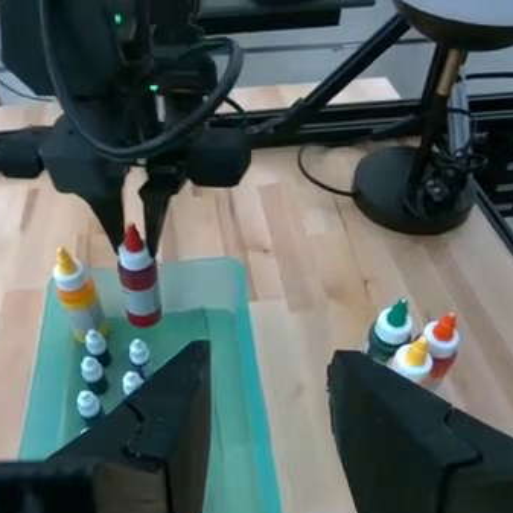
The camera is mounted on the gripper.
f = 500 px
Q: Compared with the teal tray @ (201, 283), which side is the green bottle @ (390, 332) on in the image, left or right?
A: right
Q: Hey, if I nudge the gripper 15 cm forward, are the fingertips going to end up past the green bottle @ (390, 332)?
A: no
